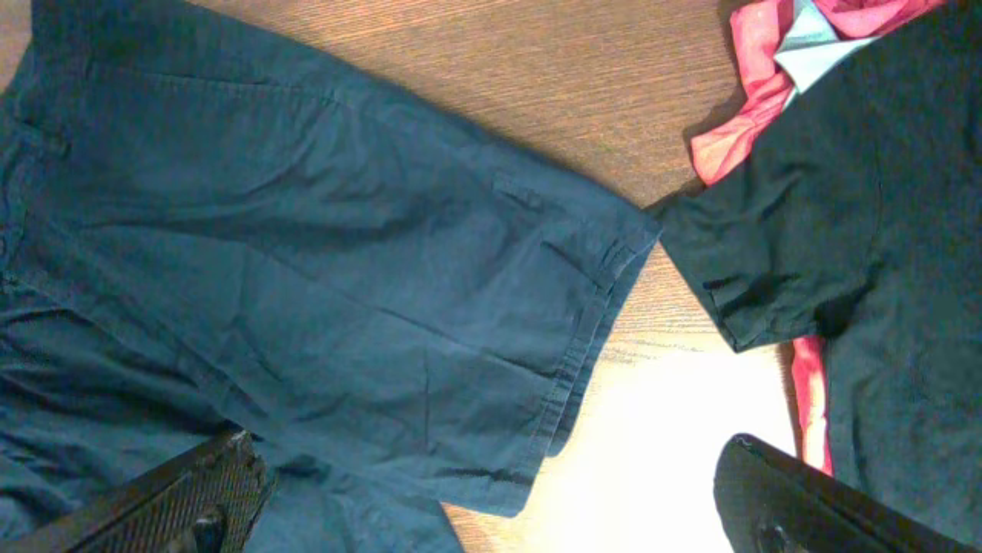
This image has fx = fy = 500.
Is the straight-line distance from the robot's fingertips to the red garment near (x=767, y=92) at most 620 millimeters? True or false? True
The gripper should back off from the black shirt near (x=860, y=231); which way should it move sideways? Left
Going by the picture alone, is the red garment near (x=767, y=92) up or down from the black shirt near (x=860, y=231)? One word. Up
